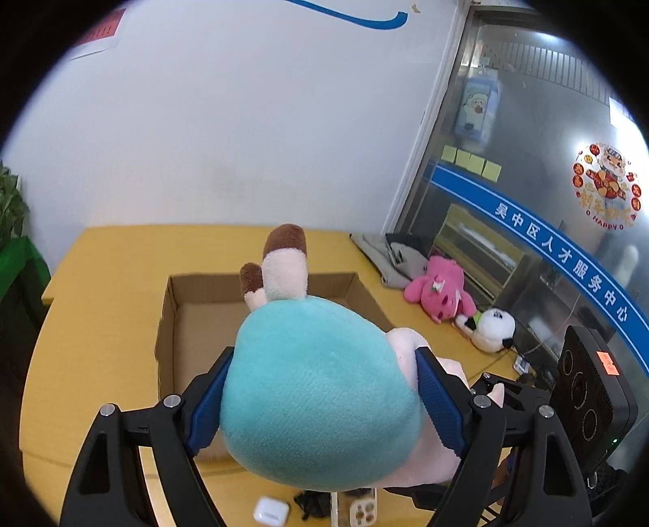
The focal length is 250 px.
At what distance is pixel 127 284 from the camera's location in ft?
1.52

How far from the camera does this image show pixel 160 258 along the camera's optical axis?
1.913ft

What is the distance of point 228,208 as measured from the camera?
81.4 cm

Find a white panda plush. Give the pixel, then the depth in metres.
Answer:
[493, 328], 0.583 metres

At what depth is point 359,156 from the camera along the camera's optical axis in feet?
2.93

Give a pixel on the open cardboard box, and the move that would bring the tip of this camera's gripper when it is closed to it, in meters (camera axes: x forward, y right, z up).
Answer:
[175, 316], offset (0.305, -0.306, -0.038)

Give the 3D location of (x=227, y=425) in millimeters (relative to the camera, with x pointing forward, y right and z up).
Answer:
(80, -38, -56)

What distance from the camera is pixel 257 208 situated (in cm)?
86.1

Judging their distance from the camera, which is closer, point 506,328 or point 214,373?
point 214,373

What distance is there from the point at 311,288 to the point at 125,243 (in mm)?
602

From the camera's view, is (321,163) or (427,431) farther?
(321,163)

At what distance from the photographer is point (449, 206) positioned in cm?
98.2

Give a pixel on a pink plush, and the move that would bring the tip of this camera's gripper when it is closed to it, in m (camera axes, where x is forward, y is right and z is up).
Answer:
[440,290], offset (0.538, 0.330, 0.007)

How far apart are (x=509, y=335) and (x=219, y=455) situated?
2.452 ft

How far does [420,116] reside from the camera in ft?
2.83

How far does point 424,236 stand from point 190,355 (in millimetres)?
1087

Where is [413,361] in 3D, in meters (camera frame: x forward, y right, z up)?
(0.104, 0.039, -0.037)

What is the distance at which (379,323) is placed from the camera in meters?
0.54

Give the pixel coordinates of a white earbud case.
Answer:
(271, 511)

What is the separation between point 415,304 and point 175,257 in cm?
73.6

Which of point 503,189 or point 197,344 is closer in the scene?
point 197,344
